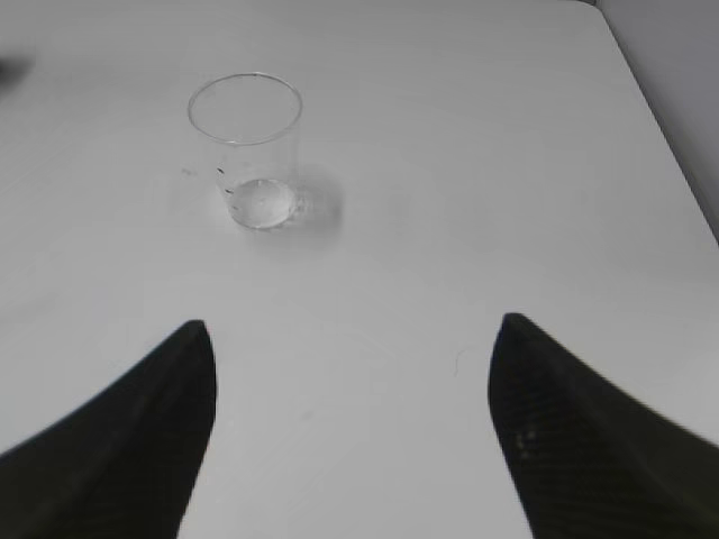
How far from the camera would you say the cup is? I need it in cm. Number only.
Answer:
33.2
